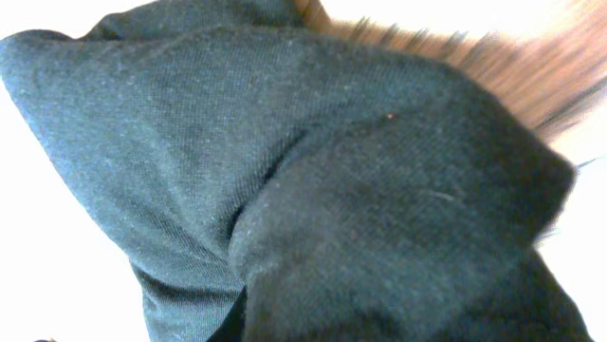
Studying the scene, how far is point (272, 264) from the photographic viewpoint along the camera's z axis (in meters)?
0.079

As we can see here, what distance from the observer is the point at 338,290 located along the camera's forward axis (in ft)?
0.216
